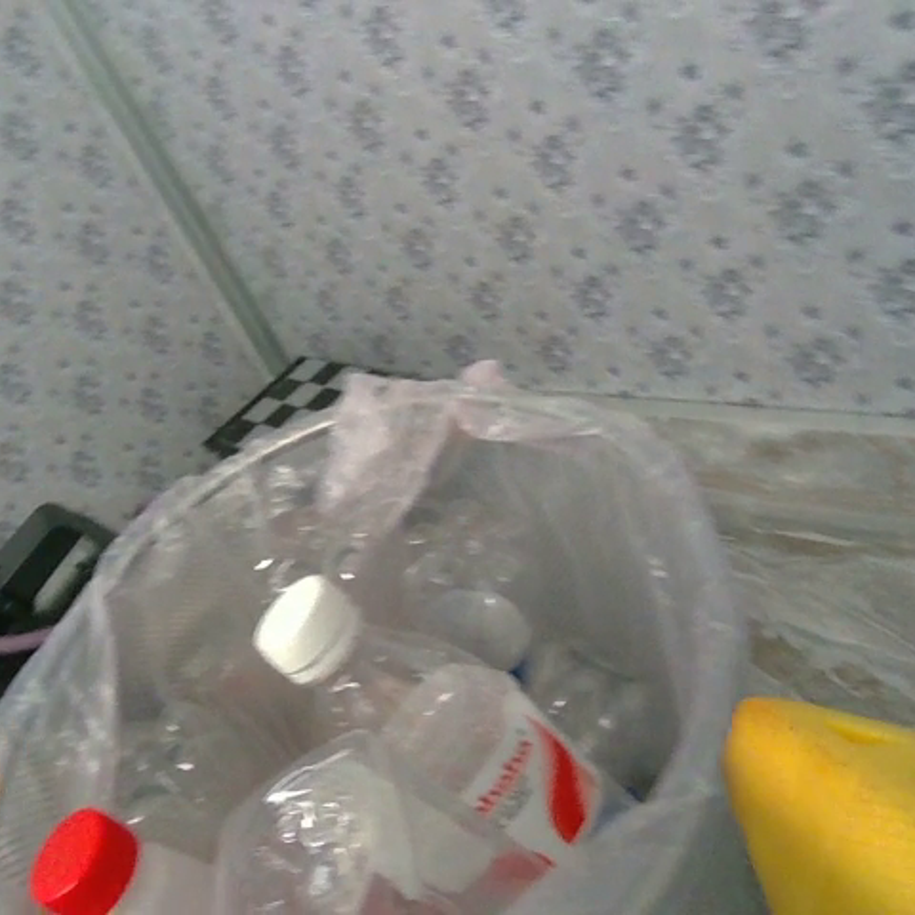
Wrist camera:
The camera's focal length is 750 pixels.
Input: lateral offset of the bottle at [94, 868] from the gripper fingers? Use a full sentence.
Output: The TCP must translate sideways to align with the bottle at [94, 868], by 79 mm left.
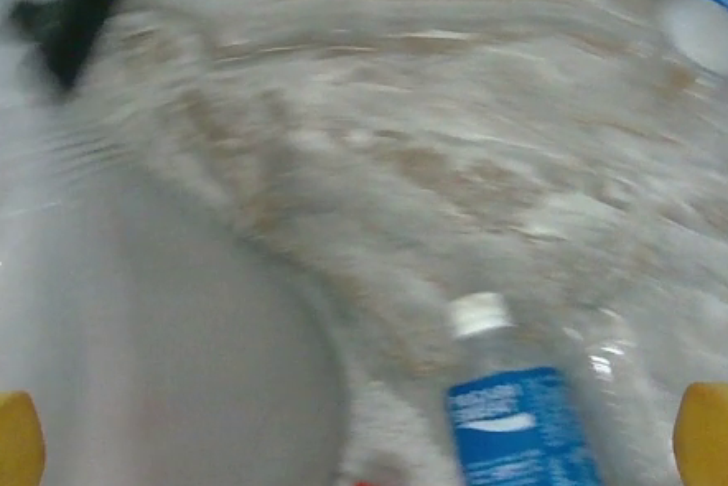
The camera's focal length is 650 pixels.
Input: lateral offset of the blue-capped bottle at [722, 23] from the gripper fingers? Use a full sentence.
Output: The TCP must translate sideways to align with the blue-capped bottle at [722, 23], by 217 mm right.
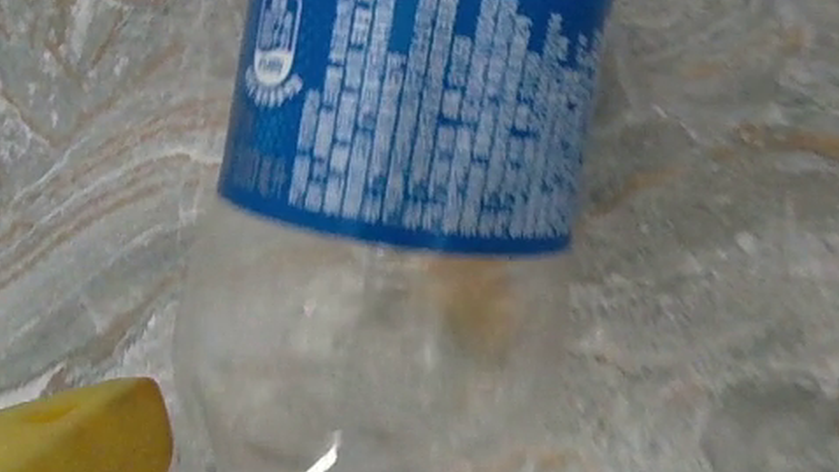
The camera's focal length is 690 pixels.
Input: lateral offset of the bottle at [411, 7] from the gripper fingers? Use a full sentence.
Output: The TCP must translate sideways to align with the bottle at [411, 7], by 12 mm left.
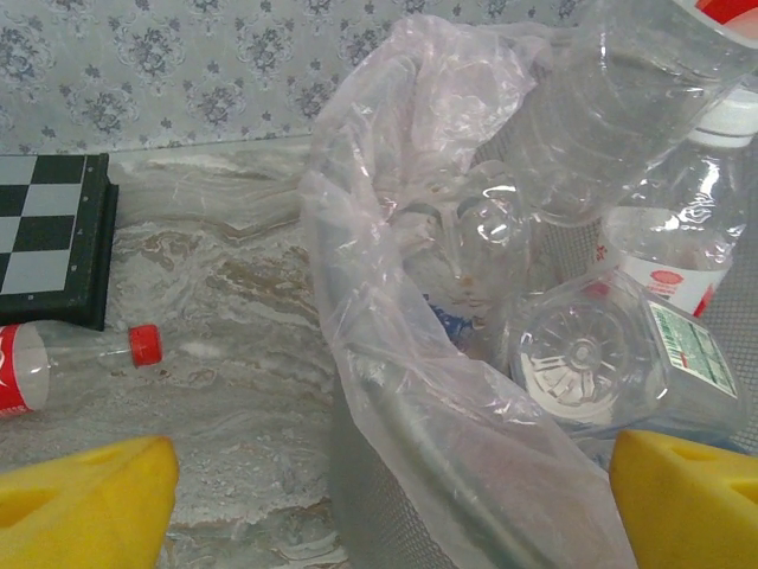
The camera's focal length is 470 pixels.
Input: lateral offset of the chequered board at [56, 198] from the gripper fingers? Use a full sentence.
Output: The TCP must translate sideways to align with the chequered board at [56, 198], by 294 mm left.
